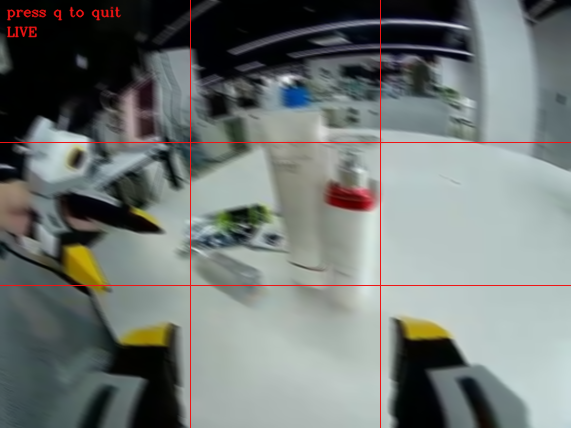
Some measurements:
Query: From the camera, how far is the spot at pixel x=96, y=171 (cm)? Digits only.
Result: 60.0
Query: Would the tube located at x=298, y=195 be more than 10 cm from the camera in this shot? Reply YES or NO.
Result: YES
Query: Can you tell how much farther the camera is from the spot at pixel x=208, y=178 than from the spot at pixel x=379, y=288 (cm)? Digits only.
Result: 44.6
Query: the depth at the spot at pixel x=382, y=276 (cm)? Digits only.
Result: 25.0
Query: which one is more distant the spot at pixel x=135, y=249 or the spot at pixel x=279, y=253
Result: spot at pixel x=135, y=249
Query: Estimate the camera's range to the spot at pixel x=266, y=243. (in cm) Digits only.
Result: 34.0
